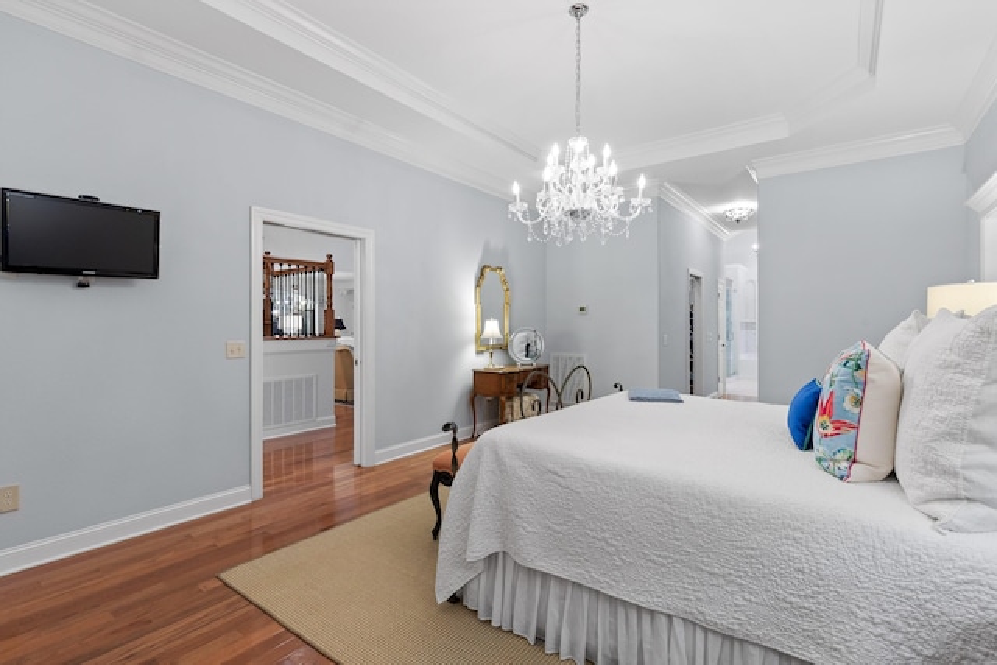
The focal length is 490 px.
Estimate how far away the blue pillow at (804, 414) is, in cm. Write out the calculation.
Edge pixels: (811, 378), (800, 450)
Real span ≈ 27.5 cm
Span in pixels = √((811 - 800)² + (450 - 378)²) = 73 px
Distance from the camera = focal length · real span / span in pixels = 490 · 27.5 / 73 = 184.6 cm
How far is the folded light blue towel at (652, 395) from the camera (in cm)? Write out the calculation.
Edge pixels: (628, 394), (682, 397)
Real span ≈ 32.4 cm
Span in pixels = √((682 - 628)² + (397 - 394)²) = 54 px
Distance from the camera = focal length · real span / span in pixels = 490 · 32.4 / 54 = 294.0 cm
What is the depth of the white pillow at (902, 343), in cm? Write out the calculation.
Edge pixels: (917, 309), (890, 360)
Real span ≈ 21.6 cm
Span in pixels = √((917 - 890)² + (360 - 309)²) = 58 px
Distance from the camera = focal length · real span / span in pixels = 490 · 21.6 / 58 = 182.5 cm
